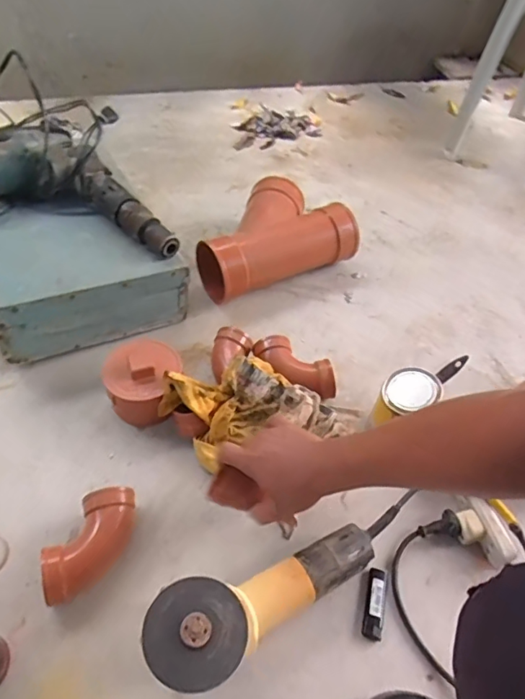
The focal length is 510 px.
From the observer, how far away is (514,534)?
634 millimetres

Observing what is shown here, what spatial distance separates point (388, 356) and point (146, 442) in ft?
1.401

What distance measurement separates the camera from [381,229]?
3.751 ft

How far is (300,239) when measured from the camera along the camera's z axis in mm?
951

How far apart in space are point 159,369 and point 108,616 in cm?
31.3

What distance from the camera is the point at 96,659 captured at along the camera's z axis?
541mm

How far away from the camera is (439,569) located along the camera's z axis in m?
0.636

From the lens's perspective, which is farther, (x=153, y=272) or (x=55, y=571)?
(x=153, y=272)

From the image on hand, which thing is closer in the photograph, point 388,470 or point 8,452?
point 388,470

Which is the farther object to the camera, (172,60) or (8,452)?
(172,60)

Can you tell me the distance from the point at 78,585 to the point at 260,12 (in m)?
1.839

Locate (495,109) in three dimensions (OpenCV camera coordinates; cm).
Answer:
(70.7, -73.2, 154.2)

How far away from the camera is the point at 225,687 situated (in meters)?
0.534

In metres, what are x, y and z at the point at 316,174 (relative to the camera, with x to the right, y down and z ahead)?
(0.137, -0.447, 1.297)

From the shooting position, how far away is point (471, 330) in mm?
939

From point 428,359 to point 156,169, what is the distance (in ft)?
2.501

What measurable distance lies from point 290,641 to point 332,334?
1.621 feet

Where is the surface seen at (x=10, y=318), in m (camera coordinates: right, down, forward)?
(-0.354, -0.043, 0.712)

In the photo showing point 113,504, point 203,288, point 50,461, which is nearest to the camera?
point 113,504

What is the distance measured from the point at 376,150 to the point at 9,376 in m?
1.066

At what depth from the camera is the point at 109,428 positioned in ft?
2.417

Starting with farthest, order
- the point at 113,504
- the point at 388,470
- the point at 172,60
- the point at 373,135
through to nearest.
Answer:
1. the point at 172,60
2. the point at 373,135
3. the point at 113,504
4. the point at 388,470

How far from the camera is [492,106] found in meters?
1.557
